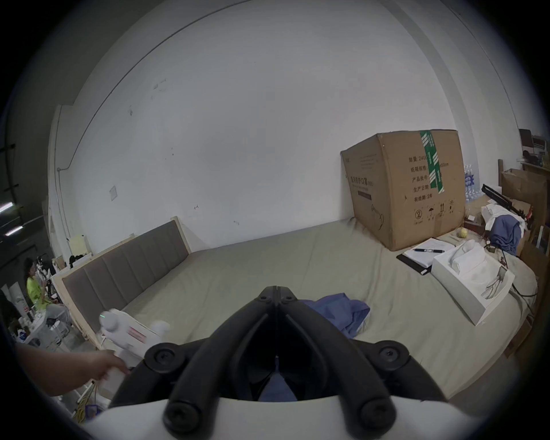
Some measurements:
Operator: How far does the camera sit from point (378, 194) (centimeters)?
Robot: 62.7cm
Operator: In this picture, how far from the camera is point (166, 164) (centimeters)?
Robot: 126.0cm
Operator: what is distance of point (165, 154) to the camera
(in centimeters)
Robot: 123.6cm
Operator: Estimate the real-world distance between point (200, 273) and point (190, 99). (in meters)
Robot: 1.450m
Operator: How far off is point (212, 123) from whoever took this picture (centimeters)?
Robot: 111.4cm
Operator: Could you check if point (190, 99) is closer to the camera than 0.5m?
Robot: nope
